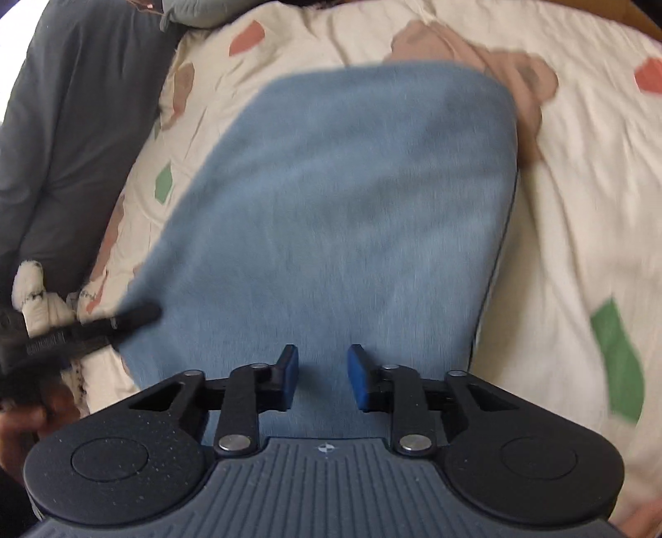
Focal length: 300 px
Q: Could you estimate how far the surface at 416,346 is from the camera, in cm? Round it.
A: 14
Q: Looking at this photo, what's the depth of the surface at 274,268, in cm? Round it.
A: 19
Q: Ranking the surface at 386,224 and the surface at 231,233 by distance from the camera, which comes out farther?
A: surface at 231,233
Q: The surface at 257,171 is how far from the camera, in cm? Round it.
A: 22
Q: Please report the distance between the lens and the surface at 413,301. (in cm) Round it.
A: 15
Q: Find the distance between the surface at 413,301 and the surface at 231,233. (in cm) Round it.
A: 14
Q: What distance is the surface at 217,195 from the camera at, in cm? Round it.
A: 23
